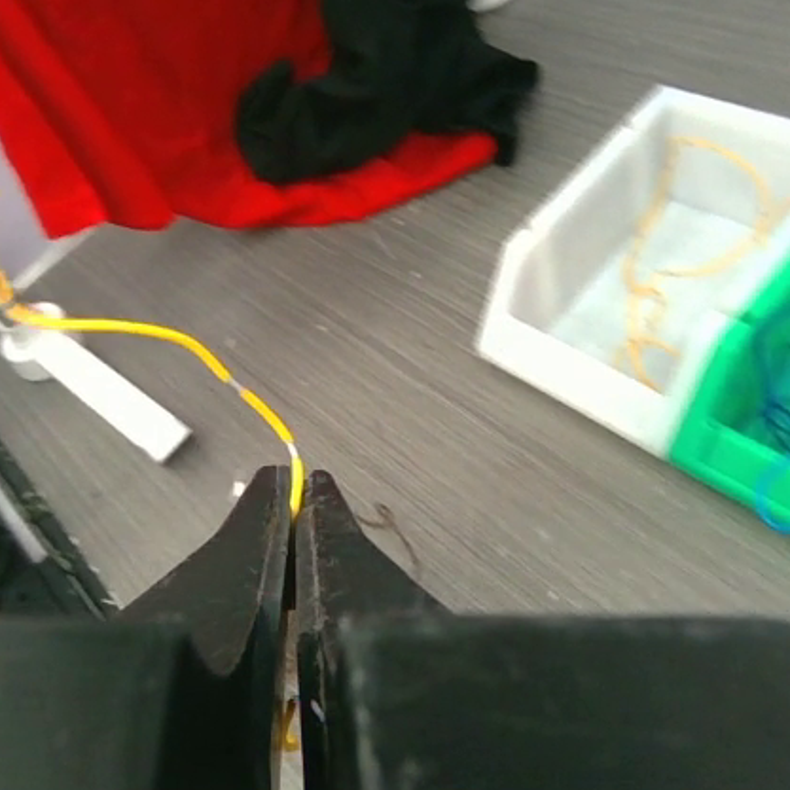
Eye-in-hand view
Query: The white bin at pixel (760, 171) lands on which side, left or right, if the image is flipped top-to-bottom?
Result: right
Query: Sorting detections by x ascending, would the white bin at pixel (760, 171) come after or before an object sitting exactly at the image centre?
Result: after
